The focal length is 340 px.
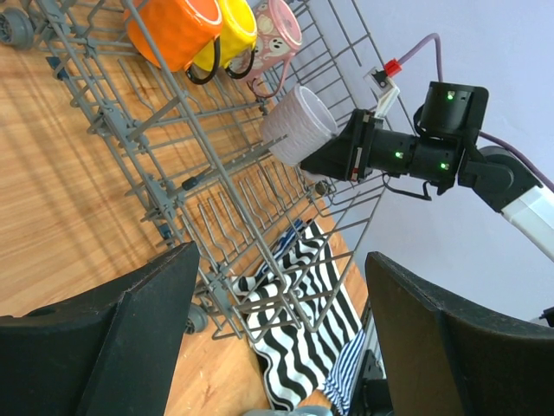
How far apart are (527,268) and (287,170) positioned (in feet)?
1.872

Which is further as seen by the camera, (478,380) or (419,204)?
(419,204)

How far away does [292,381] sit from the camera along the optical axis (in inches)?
18.60

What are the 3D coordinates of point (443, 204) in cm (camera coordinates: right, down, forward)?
(36.4, -1.4, 75.9)

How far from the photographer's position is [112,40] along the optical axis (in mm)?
423

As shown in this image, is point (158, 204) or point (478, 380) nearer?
point (478, 380)

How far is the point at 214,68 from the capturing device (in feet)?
1.416

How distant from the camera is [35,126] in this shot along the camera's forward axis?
31.9 cm

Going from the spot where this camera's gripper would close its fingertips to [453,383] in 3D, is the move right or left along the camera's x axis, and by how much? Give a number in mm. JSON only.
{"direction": "right", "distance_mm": 37}

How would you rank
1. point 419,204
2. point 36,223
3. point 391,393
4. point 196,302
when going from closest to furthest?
point 391,393 < point 36,223 < point 196,302 < point 419,204

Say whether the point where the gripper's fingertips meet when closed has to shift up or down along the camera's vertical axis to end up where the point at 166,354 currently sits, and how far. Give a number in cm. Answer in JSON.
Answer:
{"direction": "down", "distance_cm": 2.9}

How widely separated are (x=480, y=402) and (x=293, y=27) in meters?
0.572

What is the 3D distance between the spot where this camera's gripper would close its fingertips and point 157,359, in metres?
0.065

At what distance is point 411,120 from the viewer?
2.355 feet

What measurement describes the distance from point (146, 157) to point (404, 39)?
21.91 inches

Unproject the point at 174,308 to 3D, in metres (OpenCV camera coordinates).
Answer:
(-0.038, 0.034, 0.118)

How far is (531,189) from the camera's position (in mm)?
394

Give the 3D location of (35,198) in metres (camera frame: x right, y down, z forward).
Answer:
(-0.221, -0.012, 0.299)

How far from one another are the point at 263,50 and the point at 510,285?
73.3 cm

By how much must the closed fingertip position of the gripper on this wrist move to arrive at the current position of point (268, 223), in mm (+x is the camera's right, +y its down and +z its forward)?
(-22, 2, 426)

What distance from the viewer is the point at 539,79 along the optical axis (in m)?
0.607

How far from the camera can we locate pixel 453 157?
16.70 inches

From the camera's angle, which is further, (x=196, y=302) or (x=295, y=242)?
(x=295, y=242)

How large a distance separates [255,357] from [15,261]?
0.300m

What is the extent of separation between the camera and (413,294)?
0.094 meters

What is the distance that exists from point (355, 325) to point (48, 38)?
0.630 m

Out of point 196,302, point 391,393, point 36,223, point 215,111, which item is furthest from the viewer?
point 215,111
